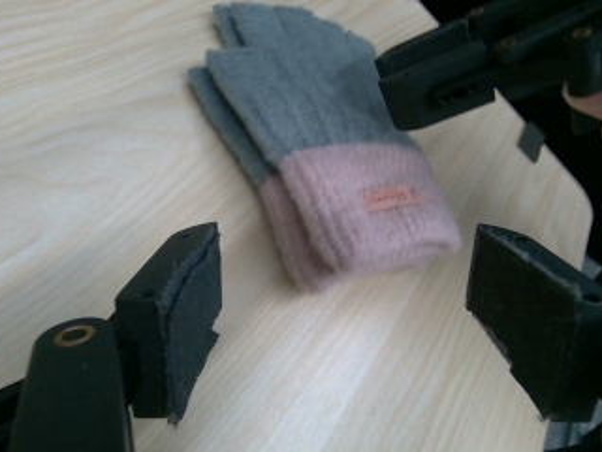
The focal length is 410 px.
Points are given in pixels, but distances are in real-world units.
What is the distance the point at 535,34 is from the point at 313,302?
0.13 metres

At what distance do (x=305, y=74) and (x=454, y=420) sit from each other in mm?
186

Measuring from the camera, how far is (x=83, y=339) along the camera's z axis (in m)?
0.07

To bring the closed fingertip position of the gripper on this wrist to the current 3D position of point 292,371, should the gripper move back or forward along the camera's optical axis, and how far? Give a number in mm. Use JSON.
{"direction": "forward", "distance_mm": 46}

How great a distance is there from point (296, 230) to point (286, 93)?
7.7 cm

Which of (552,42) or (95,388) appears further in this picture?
(552,42)

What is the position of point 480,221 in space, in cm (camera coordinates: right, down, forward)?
(11.5, -0.3, 25.8)

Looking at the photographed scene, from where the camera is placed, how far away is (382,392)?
17.4 centimetres

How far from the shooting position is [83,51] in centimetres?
17.2

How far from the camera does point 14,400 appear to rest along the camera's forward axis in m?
0.06

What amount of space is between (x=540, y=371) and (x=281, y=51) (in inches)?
7.58

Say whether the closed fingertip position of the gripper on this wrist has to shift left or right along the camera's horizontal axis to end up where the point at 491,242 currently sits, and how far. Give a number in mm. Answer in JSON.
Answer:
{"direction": "right", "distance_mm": 32}

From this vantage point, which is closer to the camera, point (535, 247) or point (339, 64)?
point (535, 247)

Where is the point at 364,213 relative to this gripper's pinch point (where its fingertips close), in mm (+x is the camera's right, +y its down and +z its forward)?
(15, -13, 66)

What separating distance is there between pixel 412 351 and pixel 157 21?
19.9cm

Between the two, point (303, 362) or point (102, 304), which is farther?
point (303, 362)

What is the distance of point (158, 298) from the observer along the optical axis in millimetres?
70

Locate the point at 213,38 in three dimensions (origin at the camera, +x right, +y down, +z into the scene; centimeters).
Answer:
(-4.5, -9.6, 21.0)

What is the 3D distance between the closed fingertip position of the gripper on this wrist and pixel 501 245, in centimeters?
4.0

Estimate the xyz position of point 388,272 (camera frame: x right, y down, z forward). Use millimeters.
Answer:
(44, 23, 203)

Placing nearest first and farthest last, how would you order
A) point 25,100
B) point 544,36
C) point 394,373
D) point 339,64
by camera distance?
1. point 544,36
2. point 25,100
3. point 394,373
4. point 339,64

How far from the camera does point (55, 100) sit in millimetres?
158

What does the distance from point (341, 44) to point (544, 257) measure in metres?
0.20

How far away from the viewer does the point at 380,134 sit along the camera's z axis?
0.21 m

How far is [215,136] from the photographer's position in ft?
0.61

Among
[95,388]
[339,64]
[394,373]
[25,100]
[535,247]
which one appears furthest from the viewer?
[339,64]

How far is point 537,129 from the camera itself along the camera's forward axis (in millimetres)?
350
